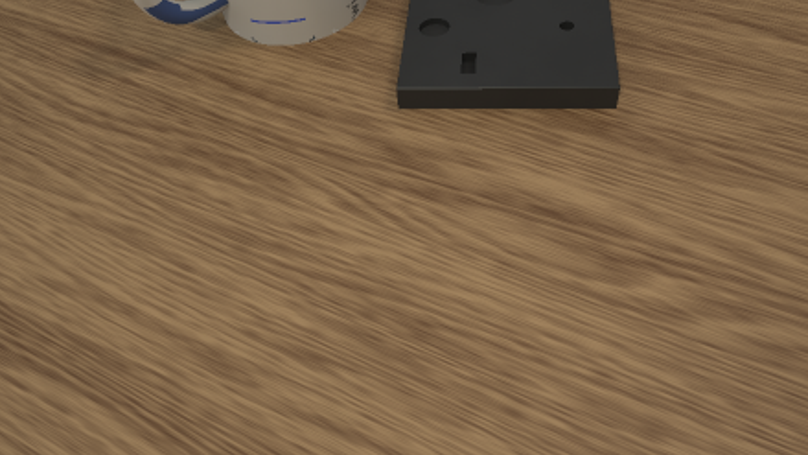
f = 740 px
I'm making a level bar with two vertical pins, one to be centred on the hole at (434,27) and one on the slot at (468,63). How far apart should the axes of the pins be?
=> About 3 cm
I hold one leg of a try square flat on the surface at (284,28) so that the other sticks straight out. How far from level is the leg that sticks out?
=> About 2°
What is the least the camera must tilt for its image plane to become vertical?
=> About 50°
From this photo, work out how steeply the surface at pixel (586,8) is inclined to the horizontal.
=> About 0°
